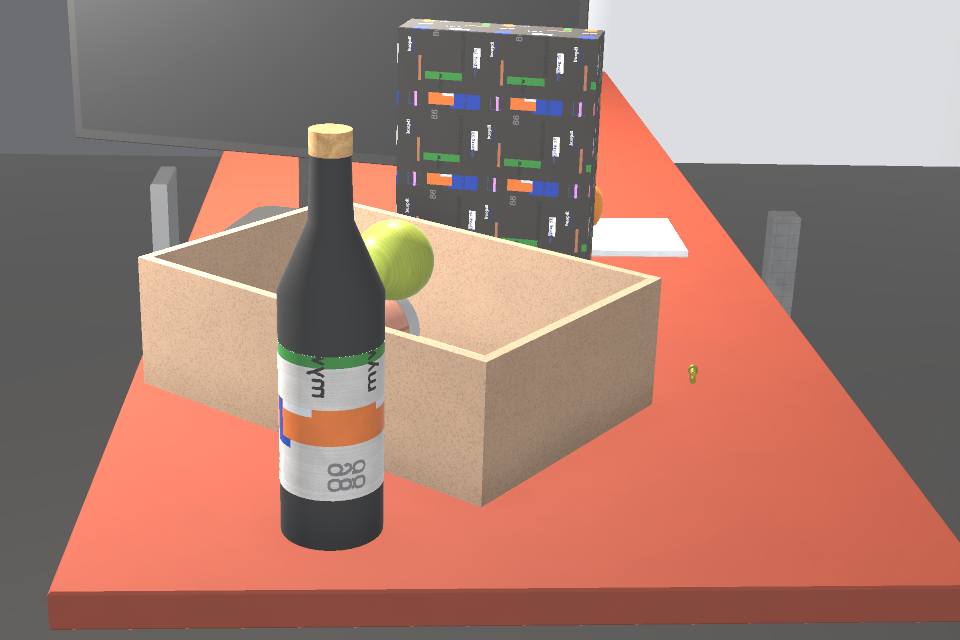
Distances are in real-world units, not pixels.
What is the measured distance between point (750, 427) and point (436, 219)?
378mm

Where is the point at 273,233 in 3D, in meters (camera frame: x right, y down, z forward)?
(-0.199, -0.083, 1.430)

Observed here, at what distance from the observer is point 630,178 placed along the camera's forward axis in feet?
6.852

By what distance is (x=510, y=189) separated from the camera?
143.9 centimetres

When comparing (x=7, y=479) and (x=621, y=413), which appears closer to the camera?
(x=621, y=413)

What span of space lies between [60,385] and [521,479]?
2.768 meters

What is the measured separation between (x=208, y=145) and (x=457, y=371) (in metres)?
0.757

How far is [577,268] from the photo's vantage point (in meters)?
1.338

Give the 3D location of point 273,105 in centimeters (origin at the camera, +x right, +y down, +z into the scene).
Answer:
(-24.0, -25.0, 173.0)

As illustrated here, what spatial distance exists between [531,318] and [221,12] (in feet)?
1.932

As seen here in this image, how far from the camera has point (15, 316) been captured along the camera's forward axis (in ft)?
13.702

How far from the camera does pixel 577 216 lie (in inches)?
56.53

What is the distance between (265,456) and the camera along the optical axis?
3.980ft

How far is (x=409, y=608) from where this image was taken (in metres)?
1.027

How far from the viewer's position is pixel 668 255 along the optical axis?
60.95 inches

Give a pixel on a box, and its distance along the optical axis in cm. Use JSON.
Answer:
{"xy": [500, 130], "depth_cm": 142.1}

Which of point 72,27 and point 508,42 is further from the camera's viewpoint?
point 72,27

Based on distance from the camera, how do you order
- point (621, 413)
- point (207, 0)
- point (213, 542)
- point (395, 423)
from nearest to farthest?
point (213, 542), point (395, 423), point (621, 413), point (207, 0)
